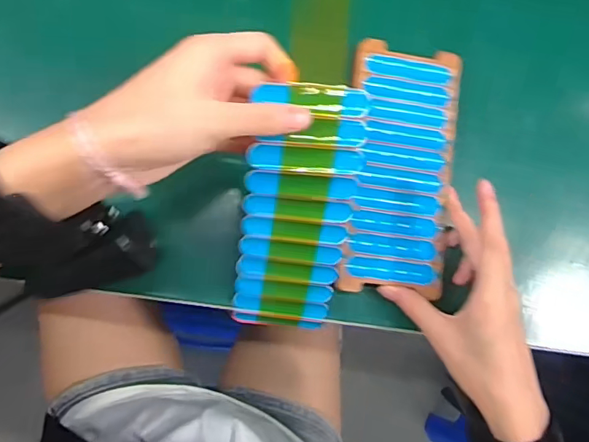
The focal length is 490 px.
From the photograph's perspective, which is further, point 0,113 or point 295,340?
point 295,340

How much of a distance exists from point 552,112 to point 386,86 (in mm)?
149

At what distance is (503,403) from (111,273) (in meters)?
0.248

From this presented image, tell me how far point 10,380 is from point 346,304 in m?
0.992

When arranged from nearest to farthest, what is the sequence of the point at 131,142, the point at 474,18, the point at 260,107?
the point at 131,142 < the point at 260,107 < the point at 474,18

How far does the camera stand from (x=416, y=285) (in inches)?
13.40

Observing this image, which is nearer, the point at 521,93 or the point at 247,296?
the point at 247,296

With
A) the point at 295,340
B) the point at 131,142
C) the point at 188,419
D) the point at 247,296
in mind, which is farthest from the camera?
the point at 295,340

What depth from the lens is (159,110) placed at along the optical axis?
0.719ft

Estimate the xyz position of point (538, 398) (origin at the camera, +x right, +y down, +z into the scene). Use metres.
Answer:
(0.155, 0.113, 0.311)

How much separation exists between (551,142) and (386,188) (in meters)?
0.157

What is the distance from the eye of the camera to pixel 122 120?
0.213 metres

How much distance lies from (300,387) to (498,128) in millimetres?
353

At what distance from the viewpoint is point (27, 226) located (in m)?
0.229

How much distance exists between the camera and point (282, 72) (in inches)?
10.34

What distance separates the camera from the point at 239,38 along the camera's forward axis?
24.8cm

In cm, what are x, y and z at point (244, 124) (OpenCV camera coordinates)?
(-2.4, -4.7, 23.8)

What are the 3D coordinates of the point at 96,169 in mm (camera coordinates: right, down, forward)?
(-87, -23, 216)

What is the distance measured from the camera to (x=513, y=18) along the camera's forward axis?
0.385 metres

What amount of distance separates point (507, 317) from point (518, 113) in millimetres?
176

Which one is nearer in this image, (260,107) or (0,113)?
(260,107)

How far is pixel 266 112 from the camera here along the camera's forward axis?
0.792ft

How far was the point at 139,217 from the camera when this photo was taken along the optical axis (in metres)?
0.274
